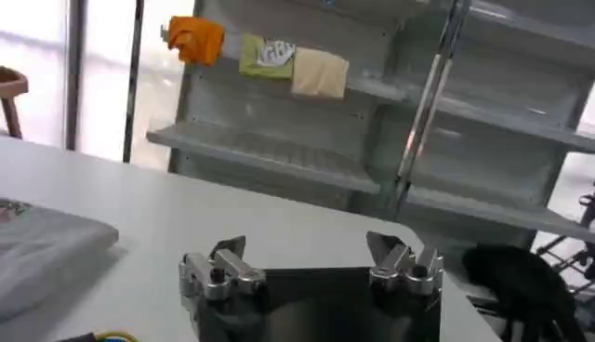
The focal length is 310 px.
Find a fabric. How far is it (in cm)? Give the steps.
Location: (267, 54)
Opposite edges: (241, 54), (292, 60)
Span in the image = sqrt((292 - 241)^2 + (60 - 54)^2) = 51 px
True span ≈ 17.8 cm
Depth = focal length * true span / span in the image = 310 * 17.8 / 51 = 108.2 cm
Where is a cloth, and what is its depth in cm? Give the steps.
Location: (195, 34)
Opposite edges: (168, 36), (221, 44)
Span in the image = sqrt((221 - 168)^2 + (44 - 36)^2) = 54 px
True span ≈ 18.9 cm
Depth = focal length * true span / span in the image = 310 * 18.9 / 54 = 108.5 cm
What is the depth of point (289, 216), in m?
0.57
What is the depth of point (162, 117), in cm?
171.3
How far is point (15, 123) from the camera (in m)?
1.45
